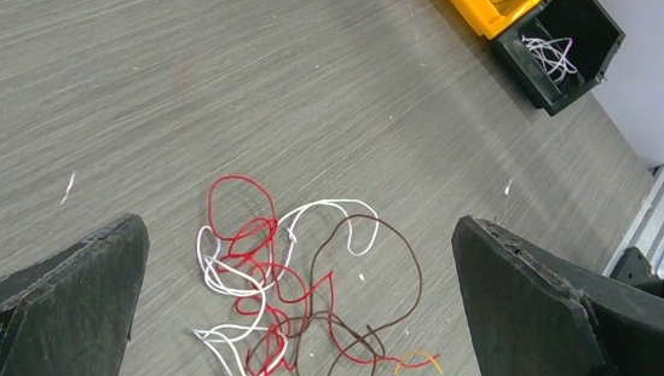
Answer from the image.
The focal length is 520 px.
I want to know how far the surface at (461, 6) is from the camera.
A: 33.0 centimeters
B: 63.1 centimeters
B

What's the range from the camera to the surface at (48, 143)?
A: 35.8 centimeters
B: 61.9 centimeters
A

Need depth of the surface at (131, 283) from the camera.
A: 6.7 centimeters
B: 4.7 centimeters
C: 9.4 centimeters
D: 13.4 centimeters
D

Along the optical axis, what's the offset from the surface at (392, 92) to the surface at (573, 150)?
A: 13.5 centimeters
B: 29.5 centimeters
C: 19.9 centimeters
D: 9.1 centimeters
A

